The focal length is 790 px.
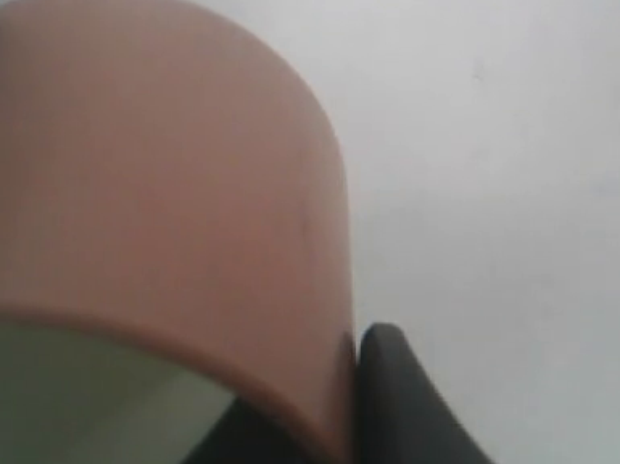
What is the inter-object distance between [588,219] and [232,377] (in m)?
0.136

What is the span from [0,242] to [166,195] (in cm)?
2.0

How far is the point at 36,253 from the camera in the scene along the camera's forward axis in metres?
0.081

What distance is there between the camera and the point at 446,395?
0.203 meters

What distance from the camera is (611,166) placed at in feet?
0.627

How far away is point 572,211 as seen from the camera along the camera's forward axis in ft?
0.634

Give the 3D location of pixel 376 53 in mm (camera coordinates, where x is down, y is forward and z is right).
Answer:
(-42, 184, 15)

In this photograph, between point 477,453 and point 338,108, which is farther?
point 338,108

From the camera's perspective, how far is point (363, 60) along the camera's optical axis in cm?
18.4

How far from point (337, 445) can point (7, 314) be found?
0.127 ft

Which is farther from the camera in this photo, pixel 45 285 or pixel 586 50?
pixel 586 50

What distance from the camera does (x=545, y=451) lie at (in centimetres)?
20.6

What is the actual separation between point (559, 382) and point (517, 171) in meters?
0.056

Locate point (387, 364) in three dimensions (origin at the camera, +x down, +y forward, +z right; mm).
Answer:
(19, 112, 11)

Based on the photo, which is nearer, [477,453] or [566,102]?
[477,453]

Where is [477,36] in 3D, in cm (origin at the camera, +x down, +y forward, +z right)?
(-4.6, 18.4, 3.9)

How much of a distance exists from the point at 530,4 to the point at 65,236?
5.38 inches

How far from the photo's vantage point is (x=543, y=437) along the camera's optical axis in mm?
205

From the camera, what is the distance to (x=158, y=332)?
8.0cm

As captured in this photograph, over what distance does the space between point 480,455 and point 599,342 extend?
12.3 centimetres

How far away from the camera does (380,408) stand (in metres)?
0.102
